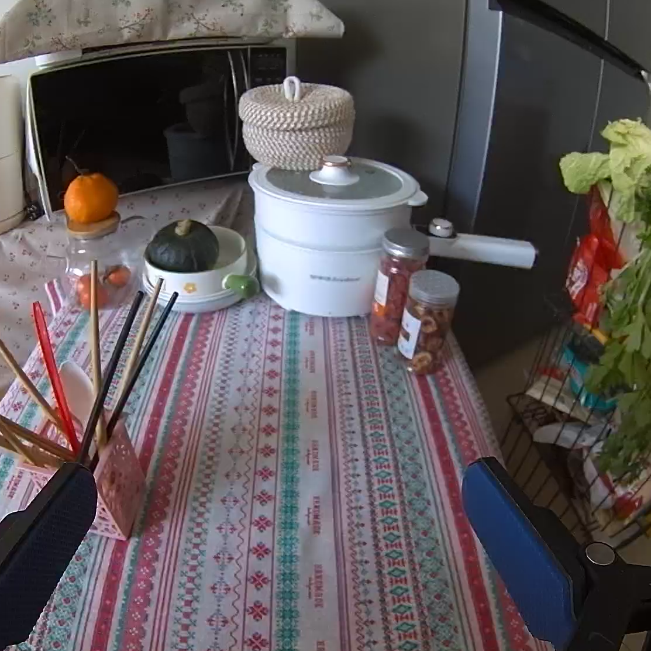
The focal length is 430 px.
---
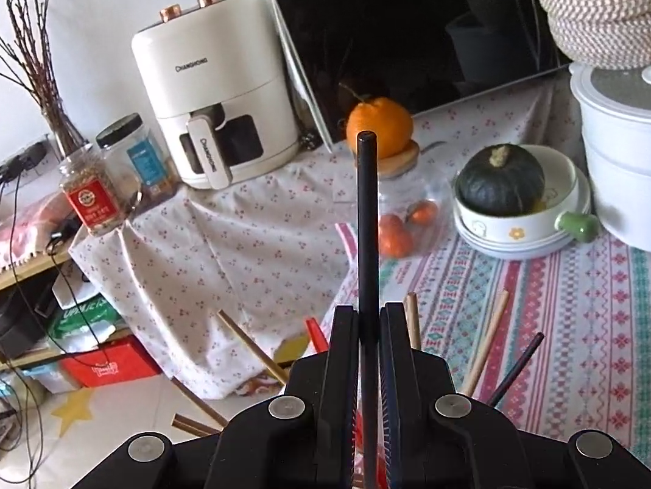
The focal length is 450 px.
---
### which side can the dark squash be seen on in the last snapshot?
right

